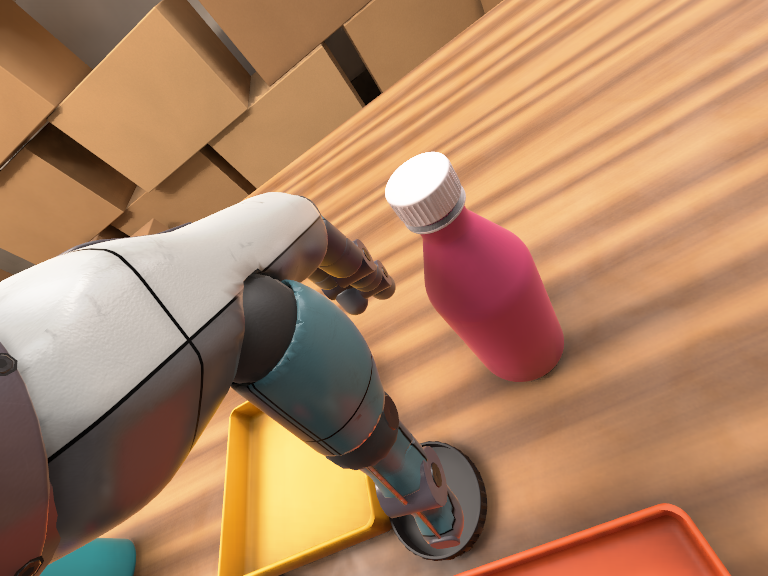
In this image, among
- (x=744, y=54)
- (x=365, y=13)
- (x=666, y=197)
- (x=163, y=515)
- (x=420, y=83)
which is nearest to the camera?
(x=666, y=197)

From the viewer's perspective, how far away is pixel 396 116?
55.3 centimetres

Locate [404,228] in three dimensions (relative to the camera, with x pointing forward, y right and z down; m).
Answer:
(0.406, 0.023, -0.067)

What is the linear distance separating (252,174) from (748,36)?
1.910 meters

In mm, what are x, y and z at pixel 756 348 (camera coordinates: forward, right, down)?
(198, 203, 33)

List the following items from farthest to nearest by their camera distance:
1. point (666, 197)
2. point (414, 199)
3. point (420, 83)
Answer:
point (420, 83) → point (666, 197) → point (414, 199)

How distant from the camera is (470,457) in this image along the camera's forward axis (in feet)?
0.805

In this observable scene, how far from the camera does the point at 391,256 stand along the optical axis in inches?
15.47

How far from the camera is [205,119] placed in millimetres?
1644

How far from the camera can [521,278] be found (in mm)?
177

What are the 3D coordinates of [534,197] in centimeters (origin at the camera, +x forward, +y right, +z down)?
(33.2, 13.8, -8.3)

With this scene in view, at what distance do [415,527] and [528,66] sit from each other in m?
0.499

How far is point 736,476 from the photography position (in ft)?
0.582

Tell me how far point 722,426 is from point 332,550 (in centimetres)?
24.5

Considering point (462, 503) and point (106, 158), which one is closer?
point (462, 503)

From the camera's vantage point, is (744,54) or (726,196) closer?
(726,196)

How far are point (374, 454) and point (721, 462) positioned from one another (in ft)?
0.610

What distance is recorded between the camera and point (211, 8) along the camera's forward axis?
1.420 m

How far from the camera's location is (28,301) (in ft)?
0.203

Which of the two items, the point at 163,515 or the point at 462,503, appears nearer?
the point at 462,503

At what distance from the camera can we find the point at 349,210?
1.591ft

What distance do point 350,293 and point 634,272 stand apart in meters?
0.198

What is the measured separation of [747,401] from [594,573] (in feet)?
0.391
